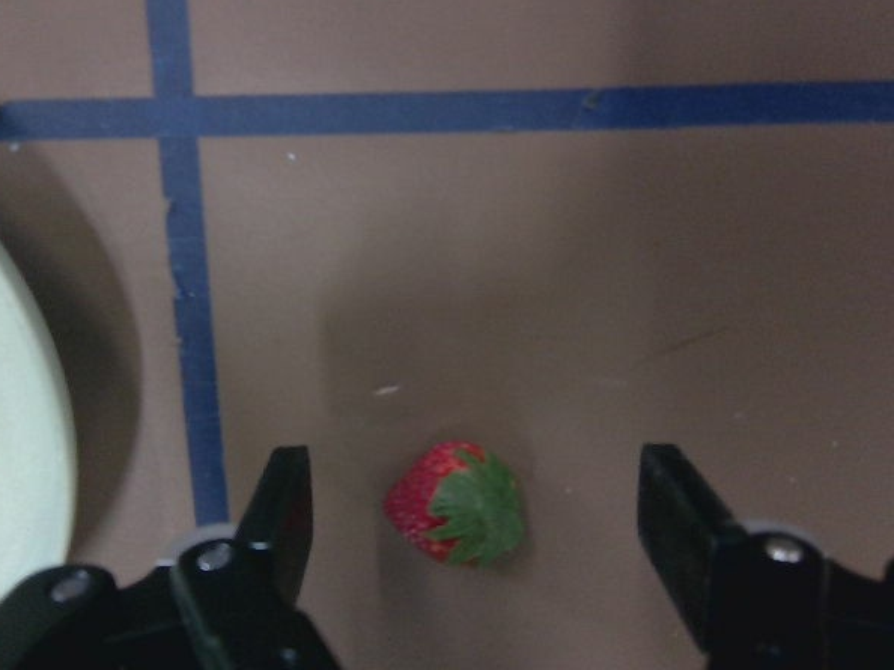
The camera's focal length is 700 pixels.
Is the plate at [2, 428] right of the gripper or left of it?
Confirmed: left.
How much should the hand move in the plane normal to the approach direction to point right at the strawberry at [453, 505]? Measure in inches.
The gripper should go 0.2 in to the left and 0.8 in down.
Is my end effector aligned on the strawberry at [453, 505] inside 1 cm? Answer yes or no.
No.
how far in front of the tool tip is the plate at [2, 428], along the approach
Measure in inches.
I'd say 0.8 in.
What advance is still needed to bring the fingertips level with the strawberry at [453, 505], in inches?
1.0 in from the fingertips.
